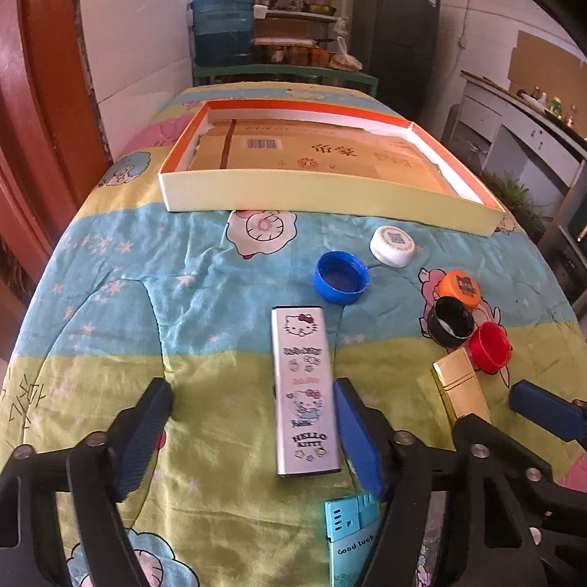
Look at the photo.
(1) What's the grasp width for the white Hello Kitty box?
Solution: Close to 0.024 metres.
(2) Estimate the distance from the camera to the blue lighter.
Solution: About 0.075 metres from the camera.
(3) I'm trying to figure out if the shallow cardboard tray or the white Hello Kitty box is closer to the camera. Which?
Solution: Closer: the white Hello Kitty box
